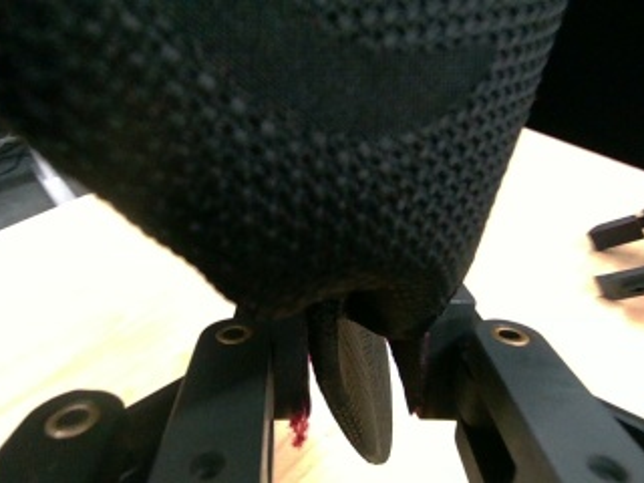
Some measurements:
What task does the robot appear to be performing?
Gripping and lifting a fabric item
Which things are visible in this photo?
A dark mesh fabric item, black gripper jaws with metal fasteners, a small red thread-like piece, a pale tabletop, and part of another black device at the right edge are visible.
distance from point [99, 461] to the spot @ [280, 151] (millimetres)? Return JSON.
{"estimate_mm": 42}
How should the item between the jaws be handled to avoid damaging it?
Grip it gently and avoid snagging it
